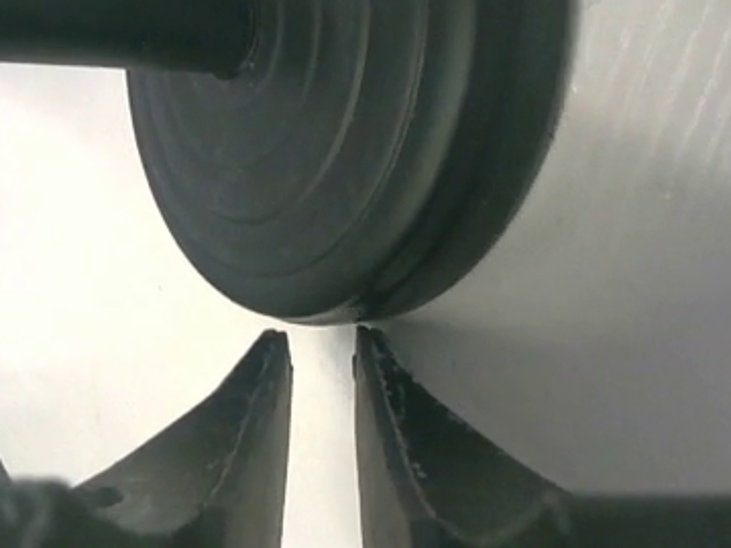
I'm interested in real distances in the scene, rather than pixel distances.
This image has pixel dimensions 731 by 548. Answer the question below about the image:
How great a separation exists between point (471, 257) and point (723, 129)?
0.043 metres

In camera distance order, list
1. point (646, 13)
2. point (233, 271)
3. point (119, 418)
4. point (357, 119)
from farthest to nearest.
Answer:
point (119, 418)
point (233, 271)
point (357, 119)
point (646, 13)

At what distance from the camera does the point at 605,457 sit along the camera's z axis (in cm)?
11.9

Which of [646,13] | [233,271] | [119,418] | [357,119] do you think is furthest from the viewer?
[119,418]

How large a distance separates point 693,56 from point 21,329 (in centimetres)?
26.7

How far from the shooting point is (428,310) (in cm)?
14.2

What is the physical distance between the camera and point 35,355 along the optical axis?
0.291m

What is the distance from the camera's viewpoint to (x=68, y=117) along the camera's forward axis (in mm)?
247

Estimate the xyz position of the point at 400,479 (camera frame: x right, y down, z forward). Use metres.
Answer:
(0.003, 0.021, 0.081)

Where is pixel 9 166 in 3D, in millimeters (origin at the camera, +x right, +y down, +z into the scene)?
(-134, -40, 290)

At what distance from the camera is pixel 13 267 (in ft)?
0.978

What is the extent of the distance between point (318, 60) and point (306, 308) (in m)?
0.044

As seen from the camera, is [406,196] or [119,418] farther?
[119,418]

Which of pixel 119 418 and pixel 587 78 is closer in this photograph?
pixel 587 78

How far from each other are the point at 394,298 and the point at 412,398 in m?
0.032

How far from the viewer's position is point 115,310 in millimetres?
237

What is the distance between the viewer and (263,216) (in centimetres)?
14.9

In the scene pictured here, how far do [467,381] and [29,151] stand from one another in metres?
0.203

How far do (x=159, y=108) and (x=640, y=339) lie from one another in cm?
11.3

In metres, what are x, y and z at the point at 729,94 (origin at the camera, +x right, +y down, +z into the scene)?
(0.046, -0.022, 0.100)

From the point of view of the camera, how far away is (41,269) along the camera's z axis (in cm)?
27.7

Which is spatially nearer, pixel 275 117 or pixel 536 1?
pixel 536 1

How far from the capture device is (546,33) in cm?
11.4
